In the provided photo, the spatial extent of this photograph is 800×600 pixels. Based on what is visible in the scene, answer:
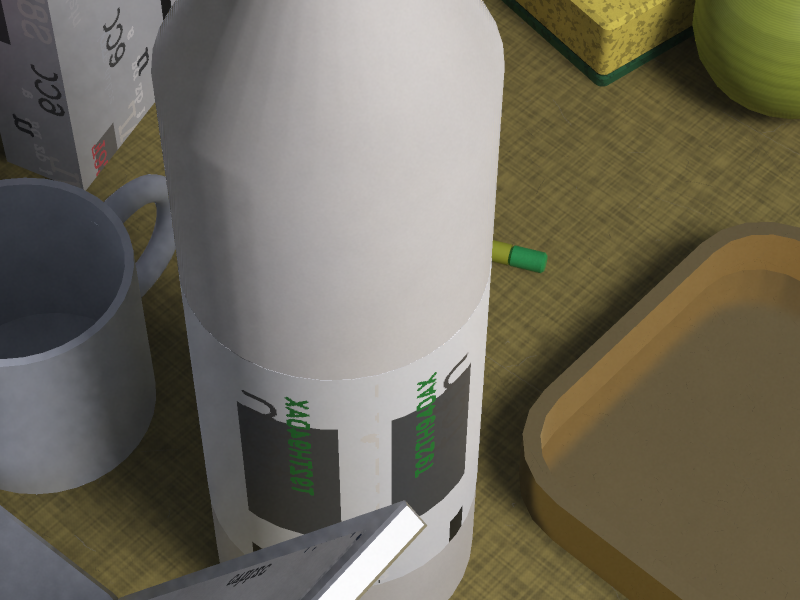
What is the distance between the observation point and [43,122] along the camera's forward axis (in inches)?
29.07

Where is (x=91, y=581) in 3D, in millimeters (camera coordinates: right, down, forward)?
(-102, 93, 646)

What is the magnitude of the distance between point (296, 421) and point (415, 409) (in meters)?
0.033

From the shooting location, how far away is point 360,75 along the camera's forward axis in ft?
1.471

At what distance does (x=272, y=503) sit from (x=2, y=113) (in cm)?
24.1

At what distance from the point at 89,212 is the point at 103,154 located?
0.104 m

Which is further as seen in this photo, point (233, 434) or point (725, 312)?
point (725, 312)

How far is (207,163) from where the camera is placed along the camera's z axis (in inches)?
18.38

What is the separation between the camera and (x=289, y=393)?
52.9cm

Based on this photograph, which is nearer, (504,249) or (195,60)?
(195,60)

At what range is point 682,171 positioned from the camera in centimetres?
77.1

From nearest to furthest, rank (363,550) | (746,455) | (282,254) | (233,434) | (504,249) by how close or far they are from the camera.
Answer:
1. (363,550)
2. (282,254)
3. (233,434)
4. (746,455)
5. (504,249)

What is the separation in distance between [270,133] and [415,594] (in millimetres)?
224

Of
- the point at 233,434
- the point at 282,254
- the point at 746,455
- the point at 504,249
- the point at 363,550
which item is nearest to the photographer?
the point at 363,550

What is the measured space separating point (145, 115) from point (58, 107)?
66mm

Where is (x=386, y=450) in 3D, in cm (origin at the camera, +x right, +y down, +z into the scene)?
(-0.4, 4.3, 55.4)

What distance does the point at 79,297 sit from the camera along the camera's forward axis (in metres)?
0.712

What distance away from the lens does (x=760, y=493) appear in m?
0.678

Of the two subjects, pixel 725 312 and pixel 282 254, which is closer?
pixel 282 254

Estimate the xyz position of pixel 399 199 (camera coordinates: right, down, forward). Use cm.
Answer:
(0.0, -2.4, 46.8)

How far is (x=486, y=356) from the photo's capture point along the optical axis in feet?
2.351

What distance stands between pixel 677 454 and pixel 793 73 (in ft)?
0.521

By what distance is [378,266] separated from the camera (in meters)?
0.485
